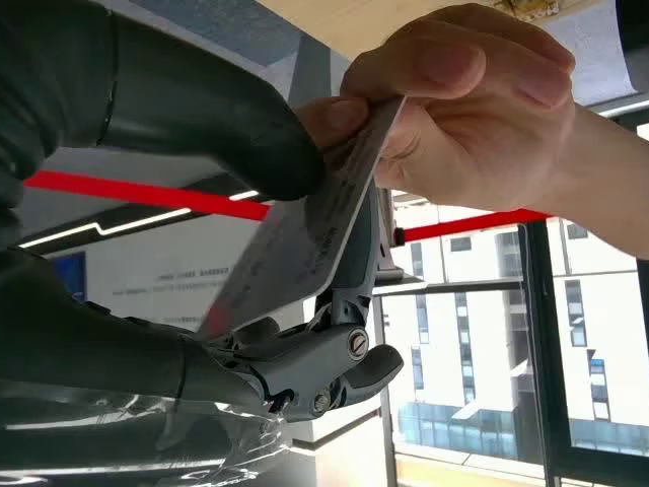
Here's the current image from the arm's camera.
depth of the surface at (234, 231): 3.5 m.
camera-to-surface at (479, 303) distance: 3.6 m.
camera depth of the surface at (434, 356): 3.7 m.
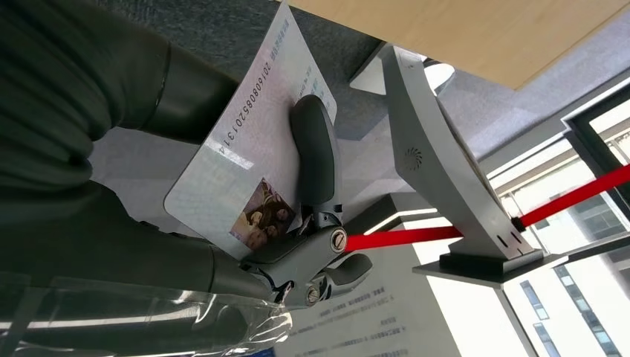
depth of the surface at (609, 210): 2.8 m.
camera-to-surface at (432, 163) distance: 1.2 m.
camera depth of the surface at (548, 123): 2.8 m.
